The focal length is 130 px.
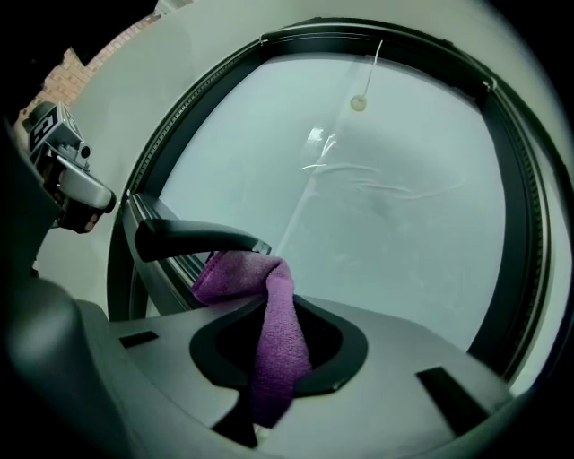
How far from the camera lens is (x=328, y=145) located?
197 mm

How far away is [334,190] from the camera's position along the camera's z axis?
18.2 centimetres

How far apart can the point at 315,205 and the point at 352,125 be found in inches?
6.54

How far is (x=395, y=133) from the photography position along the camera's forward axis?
16.6 cm

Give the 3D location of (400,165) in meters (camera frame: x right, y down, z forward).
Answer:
(0.170, -0.095, 0.159)

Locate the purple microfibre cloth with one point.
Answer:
(274, 308)

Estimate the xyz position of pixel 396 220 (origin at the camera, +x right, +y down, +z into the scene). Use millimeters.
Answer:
(144, -11, 151)

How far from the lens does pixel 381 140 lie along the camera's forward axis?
17.2cm

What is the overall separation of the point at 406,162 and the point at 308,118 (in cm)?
19.0

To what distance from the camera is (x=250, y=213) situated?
8.37 inches

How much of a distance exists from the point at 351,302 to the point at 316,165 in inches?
7.90

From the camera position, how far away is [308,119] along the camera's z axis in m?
0.218

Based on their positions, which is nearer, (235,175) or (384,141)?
(384,141)

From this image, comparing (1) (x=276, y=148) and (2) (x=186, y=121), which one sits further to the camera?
(2) (x=186, y=121)

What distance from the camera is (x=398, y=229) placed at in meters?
0.148

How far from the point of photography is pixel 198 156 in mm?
295

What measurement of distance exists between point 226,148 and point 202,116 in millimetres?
212

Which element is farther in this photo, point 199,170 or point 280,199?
point 199,170
